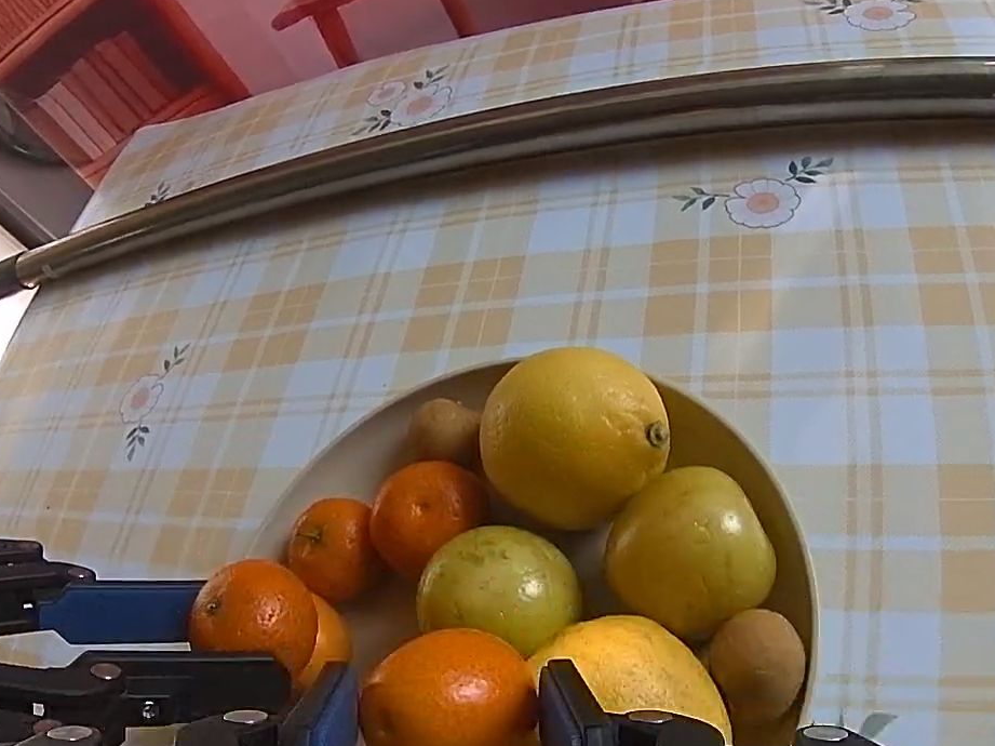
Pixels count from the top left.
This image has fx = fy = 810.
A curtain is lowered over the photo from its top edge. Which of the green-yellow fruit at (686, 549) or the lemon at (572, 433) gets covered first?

The lemon

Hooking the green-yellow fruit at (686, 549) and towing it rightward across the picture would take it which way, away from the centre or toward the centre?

Away from the centre

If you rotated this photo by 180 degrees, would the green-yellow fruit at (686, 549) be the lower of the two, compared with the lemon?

No

